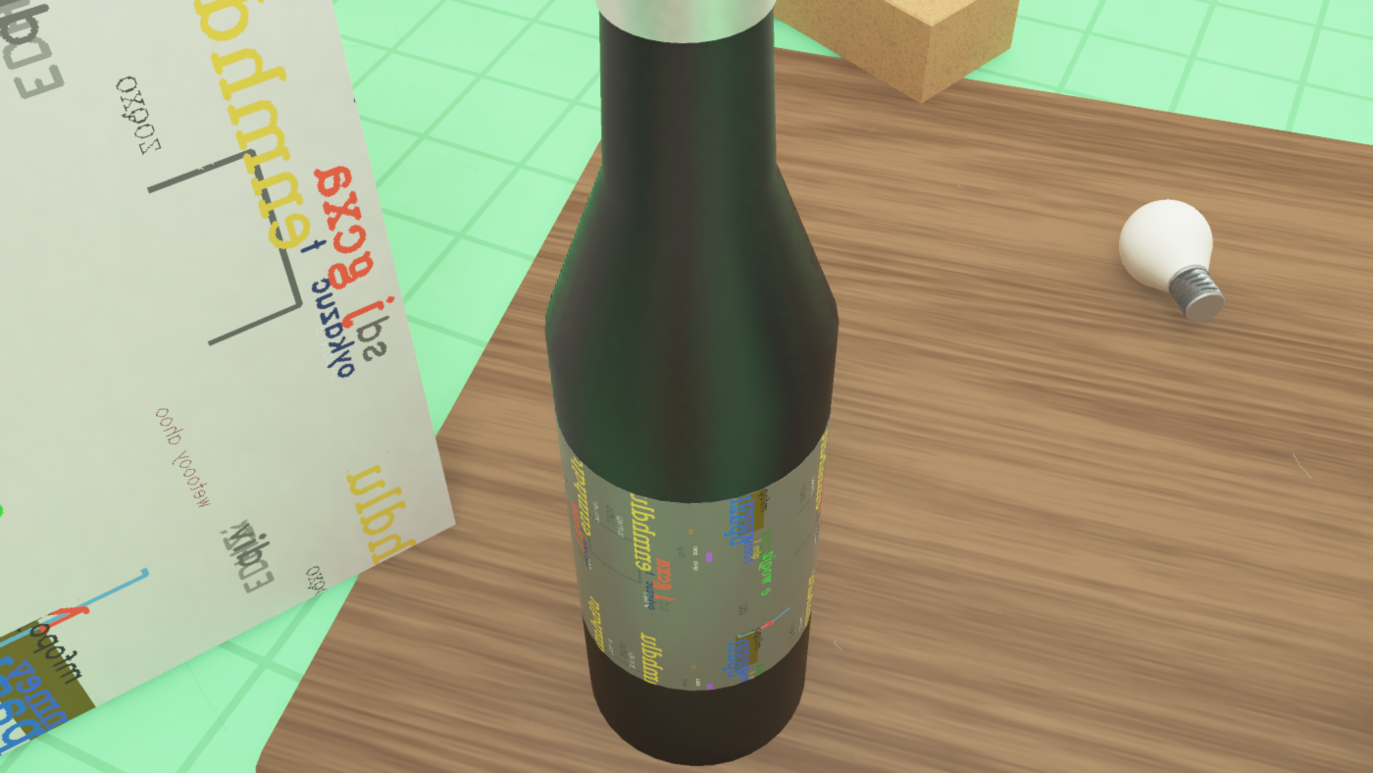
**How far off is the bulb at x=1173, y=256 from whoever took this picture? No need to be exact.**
Roughly 459 mm.

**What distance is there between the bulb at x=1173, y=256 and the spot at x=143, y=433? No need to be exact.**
~324 mm

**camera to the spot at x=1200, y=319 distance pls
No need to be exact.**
Depth: 457 mm.

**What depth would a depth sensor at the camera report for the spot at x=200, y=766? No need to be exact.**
Somewhere near 369 mm.

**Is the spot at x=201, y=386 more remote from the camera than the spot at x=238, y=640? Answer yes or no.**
No

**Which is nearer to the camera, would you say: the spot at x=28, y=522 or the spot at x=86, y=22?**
The spot at x=86, y=22 sits closer.

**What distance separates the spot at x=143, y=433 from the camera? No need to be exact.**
About 327 mm.

